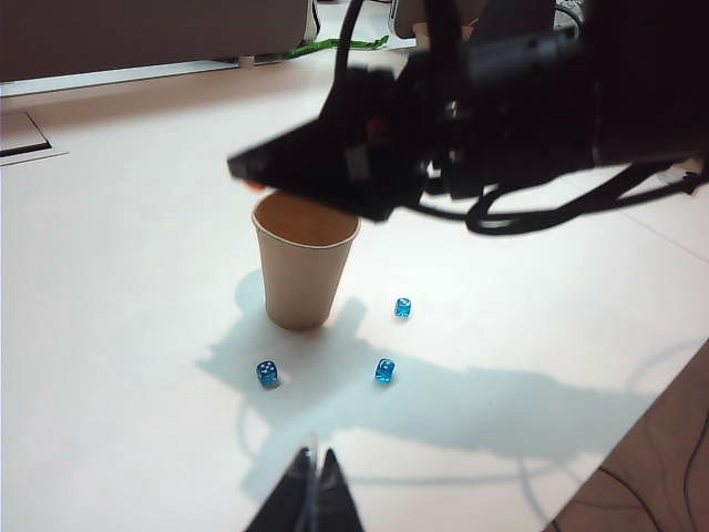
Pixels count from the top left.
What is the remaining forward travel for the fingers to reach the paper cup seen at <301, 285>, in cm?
23.8 centimetres

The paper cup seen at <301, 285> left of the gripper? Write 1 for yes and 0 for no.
1

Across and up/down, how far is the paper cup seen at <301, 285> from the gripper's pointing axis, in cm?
left: 3.7 centimetres, down: 10.3 centimetres

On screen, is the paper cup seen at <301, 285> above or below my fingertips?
above

